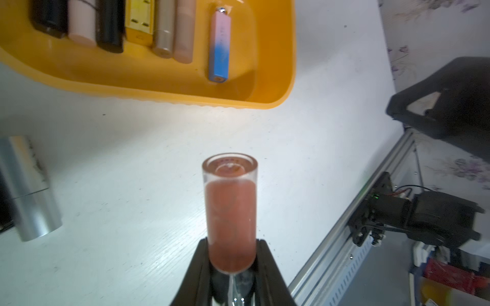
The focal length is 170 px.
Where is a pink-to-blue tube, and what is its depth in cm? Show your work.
Position in the image: (219, 45)
Endpoints: (209, 43), (230, 44)
Span in pixels = √((230 - 209)² + (44 - 43)²) = 21 px
Physical span ≈ 2.4 cm
Distance = focal length · physical span / span in pixels = 170 · 2.4 / 21 = 19.4 cm
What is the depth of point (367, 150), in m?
0.420
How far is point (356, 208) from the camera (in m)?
0.396
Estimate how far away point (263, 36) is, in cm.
23.7
